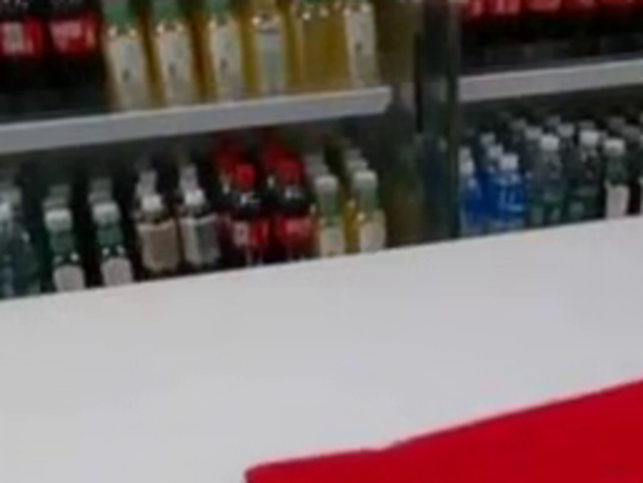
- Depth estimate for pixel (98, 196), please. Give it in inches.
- 56.3in
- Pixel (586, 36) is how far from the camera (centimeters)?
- 145.9cm
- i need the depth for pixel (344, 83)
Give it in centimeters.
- 138.2cm
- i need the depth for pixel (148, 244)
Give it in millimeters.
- 1382mm
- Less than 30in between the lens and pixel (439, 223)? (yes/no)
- No
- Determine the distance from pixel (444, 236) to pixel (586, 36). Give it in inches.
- 17.6in
